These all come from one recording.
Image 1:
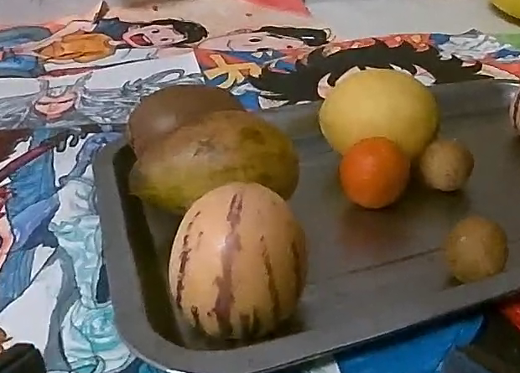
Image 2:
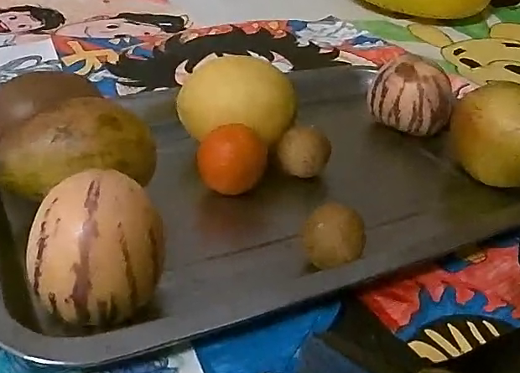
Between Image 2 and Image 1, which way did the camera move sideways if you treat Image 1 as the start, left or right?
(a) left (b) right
(b)
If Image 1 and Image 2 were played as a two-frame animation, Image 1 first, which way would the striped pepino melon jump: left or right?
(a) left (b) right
(a)
